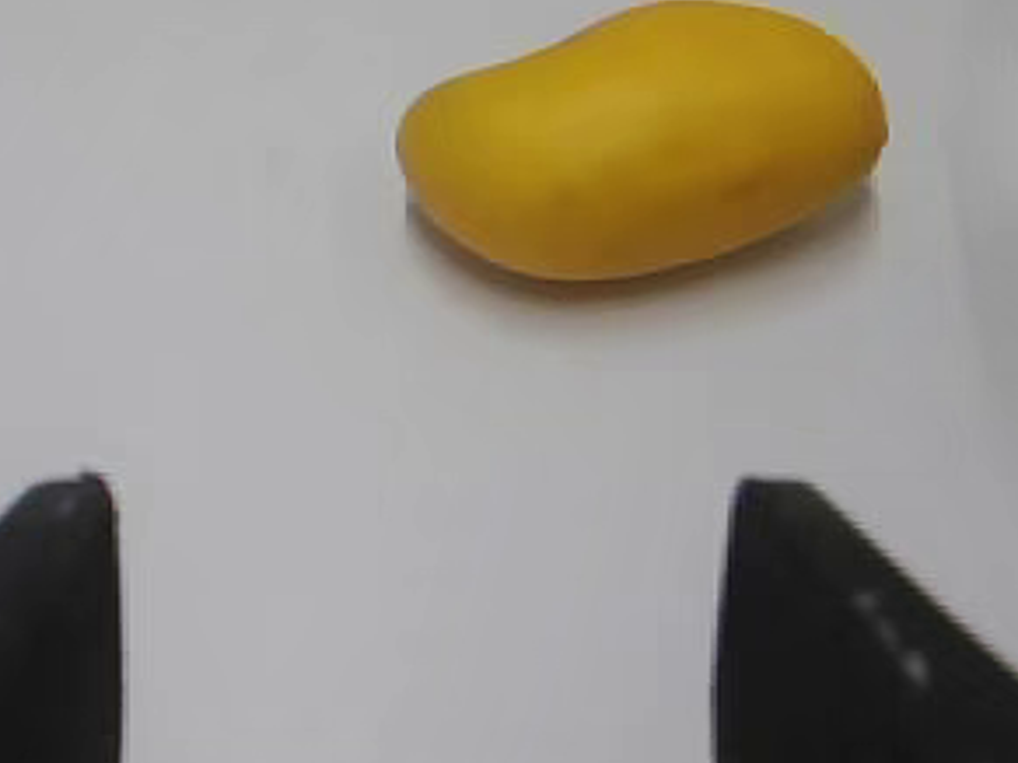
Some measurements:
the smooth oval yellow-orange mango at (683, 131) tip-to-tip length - 11.1 cm
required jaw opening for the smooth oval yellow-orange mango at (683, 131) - 6.2 cm
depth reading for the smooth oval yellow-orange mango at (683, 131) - 39.8 cm
